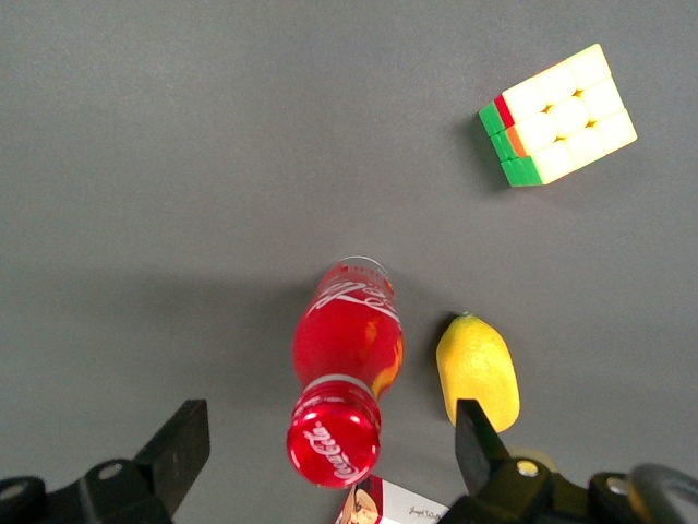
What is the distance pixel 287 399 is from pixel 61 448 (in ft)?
0.616

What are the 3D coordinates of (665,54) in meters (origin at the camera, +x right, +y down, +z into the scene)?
(0.204, -0.137, 0.273)

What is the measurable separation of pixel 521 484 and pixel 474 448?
0.070 ft

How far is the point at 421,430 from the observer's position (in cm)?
32.1

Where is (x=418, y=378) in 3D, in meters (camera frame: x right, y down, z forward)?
(0.048, 0.087, 0.314)

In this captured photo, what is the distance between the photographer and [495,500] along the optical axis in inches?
3.27

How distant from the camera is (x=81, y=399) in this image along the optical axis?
1.062ft

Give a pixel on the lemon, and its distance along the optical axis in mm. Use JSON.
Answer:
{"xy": [479, 370], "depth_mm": 263}

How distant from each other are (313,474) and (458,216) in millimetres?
216

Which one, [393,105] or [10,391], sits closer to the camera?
[393,105]

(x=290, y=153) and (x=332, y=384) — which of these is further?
(x=290, y=153)

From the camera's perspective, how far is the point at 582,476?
0.325 m

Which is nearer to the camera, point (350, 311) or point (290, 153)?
point (350, 311)

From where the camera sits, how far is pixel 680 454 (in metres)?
0.320

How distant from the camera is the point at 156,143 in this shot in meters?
0.290

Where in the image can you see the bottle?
(339, 372)

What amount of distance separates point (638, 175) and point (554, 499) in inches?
10.70

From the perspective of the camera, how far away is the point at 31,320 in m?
0.314

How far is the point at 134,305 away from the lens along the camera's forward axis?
1.017 feet
